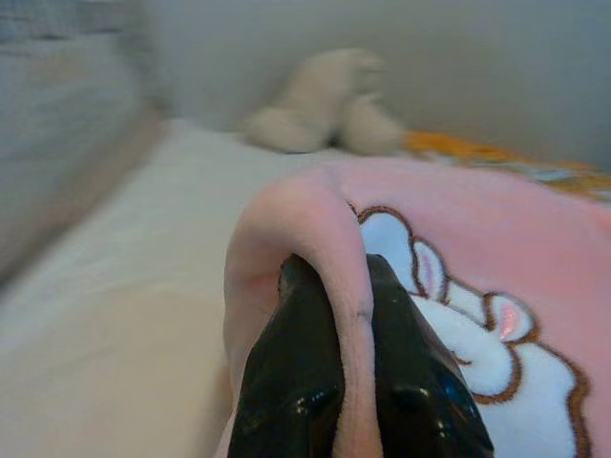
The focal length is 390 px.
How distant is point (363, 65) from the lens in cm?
101.9

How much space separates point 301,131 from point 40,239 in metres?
0.649

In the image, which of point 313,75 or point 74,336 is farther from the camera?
point 313,75

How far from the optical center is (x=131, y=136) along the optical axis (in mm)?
862

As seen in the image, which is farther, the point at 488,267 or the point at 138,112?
the point at 138,112

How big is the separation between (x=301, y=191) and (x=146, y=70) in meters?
1.038

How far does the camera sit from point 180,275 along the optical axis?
501 millimetres

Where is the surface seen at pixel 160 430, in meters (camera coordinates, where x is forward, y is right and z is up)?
(0.310, -0.119, -0.160)

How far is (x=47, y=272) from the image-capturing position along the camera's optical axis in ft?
1.490

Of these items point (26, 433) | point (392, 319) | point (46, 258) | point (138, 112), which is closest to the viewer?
point (392, 319)

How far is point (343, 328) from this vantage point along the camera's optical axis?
2.47 inches

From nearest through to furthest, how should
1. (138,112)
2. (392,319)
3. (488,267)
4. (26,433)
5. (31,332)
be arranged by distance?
(392,319), (488,267), (26,433), (31,332), (138,112)

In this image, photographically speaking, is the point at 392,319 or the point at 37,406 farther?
the point at 37,406

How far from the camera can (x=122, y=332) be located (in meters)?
0.395

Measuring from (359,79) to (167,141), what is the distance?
513 mm

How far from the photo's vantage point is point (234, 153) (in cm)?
92.6

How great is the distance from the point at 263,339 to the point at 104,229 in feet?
1.886

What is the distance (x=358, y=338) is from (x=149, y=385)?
0.343 metres

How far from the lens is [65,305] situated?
1.355ft

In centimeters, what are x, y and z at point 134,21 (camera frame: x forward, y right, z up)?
(92.0, -41.6, 49.0)

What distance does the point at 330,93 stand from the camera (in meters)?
1.009

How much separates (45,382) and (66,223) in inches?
11.41

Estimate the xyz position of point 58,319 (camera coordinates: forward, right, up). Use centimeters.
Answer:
(39.5, -25.5, -9.1)
